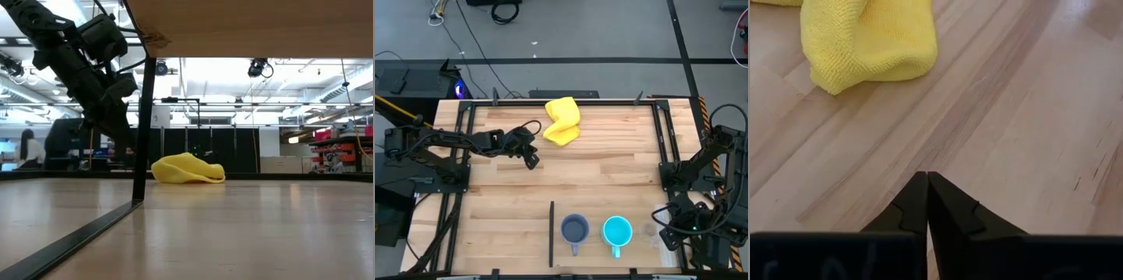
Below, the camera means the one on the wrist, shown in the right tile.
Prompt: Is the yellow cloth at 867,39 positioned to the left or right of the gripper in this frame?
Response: left

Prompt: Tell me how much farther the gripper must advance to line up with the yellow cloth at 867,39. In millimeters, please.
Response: 97

